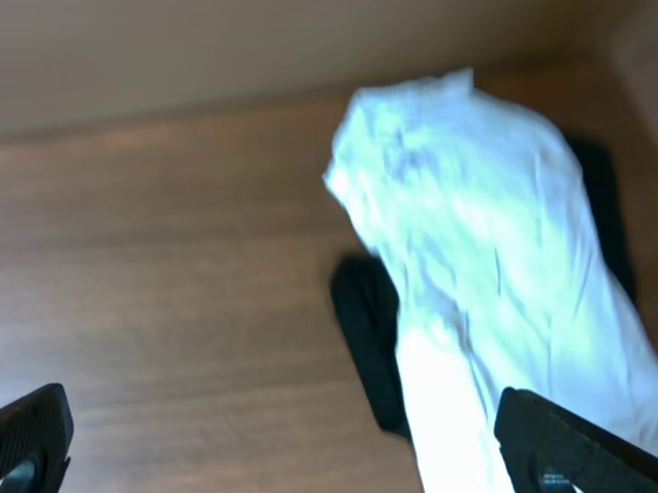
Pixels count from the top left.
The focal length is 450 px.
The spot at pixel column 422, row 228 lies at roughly thirty-five centimetres from the camera.
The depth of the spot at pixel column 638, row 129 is forty-three centimetres.
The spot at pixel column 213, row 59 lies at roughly thirty-four centimetres from the camera.
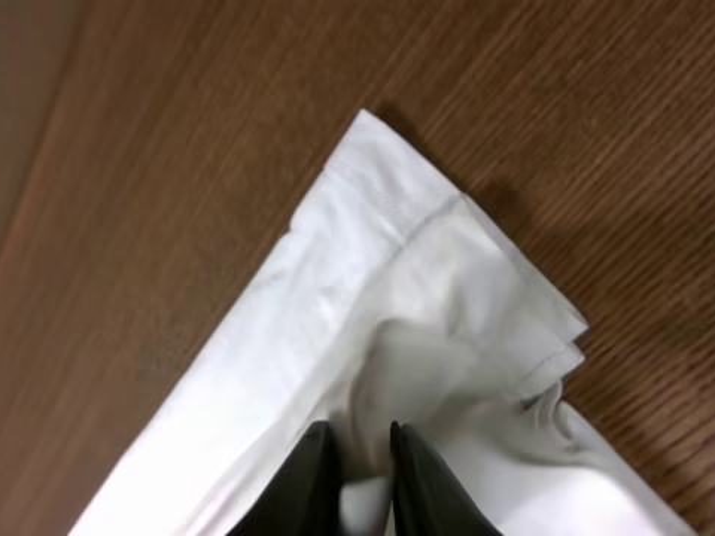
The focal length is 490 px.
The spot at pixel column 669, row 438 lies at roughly twelve centimetres from the camera.
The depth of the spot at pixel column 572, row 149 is thirteen centimetres.
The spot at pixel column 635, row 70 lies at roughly twelve centimetres from the camera.
